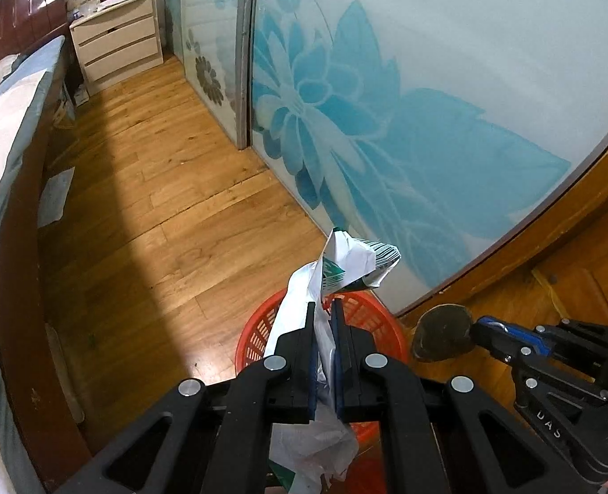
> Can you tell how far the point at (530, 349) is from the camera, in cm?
11.3
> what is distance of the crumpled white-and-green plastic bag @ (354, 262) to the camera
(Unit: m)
0.129
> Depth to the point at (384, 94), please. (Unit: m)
0.362
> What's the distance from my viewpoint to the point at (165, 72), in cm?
117.3
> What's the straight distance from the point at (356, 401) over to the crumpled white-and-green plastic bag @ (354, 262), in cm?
7.5
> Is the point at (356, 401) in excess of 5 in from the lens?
No.
